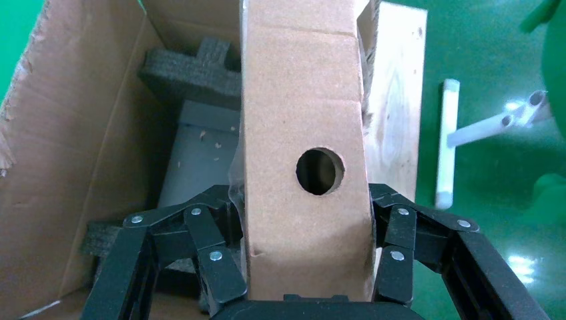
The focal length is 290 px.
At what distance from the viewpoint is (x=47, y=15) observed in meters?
0.255

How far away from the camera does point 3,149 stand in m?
0.240

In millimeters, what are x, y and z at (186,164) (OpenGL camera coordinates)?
(-162, -2, -478)

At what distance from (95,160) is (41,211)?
8.1 centimetres

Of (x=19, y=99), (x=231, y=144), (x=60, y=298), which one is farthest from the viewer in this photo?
(x=231, y=144)

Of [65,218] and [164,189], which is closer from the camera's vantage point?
[65,218]

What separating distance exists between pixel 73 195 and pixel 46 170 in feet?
0.176

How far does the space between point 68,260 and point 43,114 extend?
0.595ft

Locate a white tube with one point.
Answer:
(443, 144)

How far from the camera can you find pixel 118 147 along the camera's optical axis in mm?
391

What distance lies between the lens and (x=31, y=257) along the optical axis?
0.293m

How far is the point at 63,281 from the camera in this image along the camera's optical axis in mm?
346

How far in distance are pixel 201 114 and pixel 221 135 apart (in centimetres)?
4.8

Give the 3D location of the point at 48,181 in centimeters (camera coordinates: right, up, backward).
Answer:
(-23.9, -1.9, -29.1)

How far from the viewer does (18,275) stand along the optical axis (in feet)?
0.926

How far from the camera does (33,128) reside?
0.861 ft

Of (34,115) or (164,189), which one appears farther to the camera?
(164,189)

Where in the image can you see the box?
[303,100]

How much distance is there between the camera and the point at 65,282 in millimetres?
348
